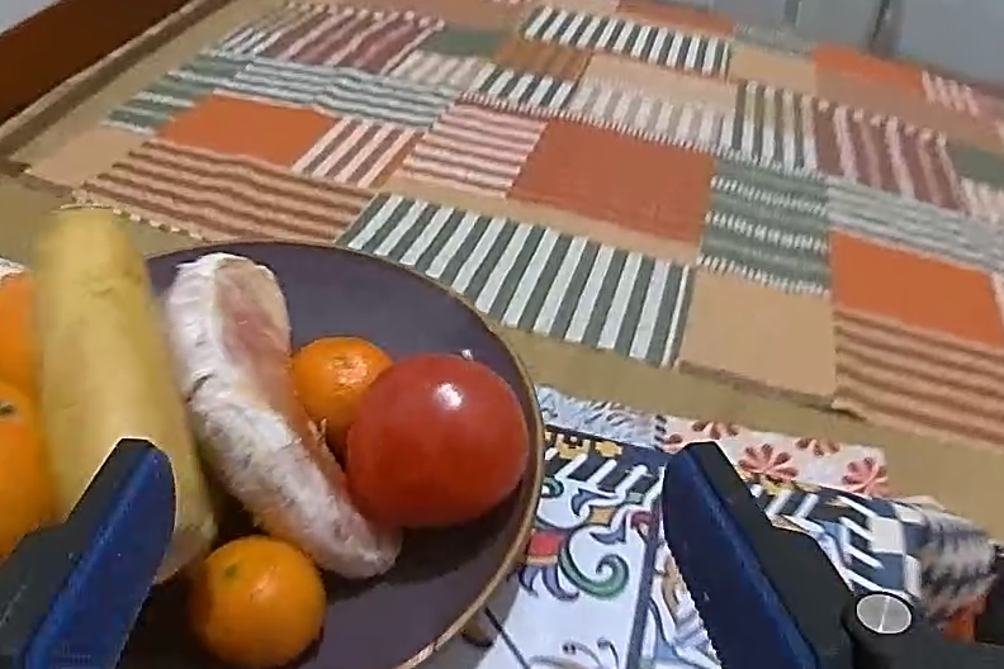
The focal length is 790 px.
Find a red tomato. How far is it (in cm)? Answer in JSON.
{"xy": [439, 433], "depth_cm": 19.1}
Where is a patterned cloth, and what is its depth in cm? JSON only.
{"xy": [650, 181], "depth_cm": 73.7}
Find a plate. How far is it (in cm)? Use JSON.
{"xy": [389, 622], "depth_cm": 18.4}
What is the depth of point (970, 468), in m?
0.44
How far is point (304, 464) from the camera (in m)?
0.19
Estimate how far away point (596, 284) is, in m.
0.61
